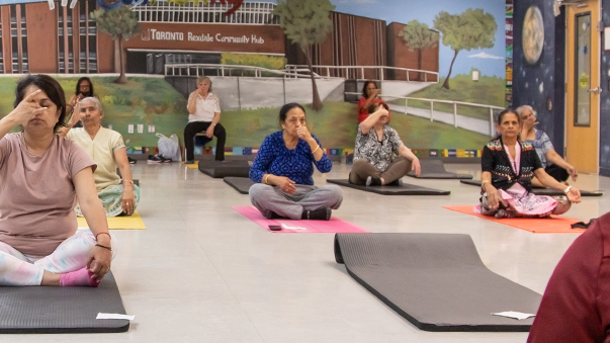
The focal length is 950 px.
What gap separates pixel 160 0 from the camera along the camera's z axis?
46.0 ft

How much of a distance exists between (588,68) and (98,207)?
10264mm

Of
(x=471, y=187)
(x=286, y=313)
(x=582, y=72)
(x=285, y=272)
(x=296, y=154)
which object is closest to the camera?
(x=286, y=313)

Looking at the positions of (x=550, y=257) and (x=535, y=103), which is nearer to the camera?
(x=550, y=257)

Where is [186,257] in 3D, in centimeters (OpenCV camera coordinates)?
(-65, 47, 521)

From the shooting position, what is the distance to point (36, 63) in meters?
13.8

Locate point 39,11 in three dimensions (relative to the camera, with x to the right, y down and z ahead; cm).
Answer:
(-387, -234, 1368)

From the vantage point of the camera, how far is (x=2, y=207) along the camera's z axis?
13.5 ft

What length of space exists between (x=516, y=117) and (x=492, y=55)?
25.6ft

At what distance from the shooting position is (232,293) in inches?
167

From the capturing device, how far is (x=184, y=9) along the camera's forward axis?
1411 centimetres

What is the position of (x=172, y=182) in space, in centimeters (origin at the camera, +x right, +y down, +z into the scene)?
(-142, 12, 1013)

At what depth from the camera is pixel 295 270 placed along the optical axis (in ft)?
16.1

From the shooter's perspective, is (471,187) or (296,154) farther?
(471,187)

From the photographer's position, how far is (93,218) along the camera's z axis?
3865 mm

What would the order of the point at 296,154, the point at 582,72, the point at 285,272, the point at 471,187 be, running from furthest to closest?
the point at 582,72 → the point at 471,187 → the point at 296,154 → the point at 285,272

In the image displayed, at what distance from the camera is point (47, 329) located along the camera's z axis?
132 inches

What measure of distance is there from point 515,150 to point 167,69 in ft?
25.1

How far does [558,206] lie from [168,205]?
121 inches

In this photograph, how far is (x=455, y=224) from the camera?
23.3ft

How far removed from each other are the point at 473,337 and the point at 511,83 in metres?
12.1

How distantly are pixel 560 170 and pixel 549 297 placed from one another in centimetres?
773
